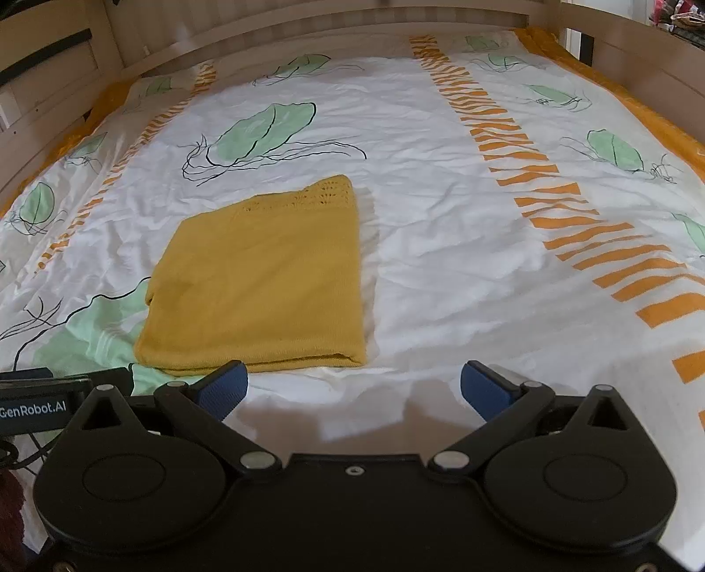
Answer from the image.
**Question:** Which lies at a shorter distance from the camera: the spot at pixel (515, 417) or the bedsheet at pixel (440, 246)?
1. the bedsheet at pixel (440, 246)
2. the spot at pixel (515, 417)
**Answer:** 2

